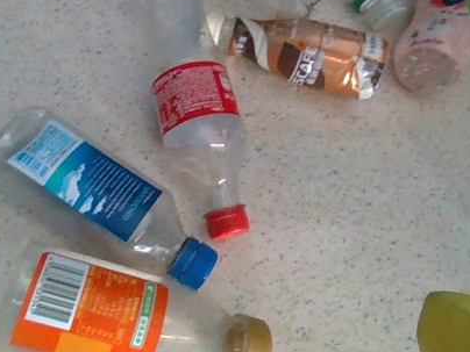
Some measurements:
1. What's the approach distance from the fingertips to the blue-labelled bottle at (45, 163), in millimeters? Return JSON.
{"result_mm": 176}
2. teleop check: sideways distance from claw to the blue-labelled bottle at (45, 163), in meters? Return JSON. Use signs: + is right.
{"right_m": -0.096}
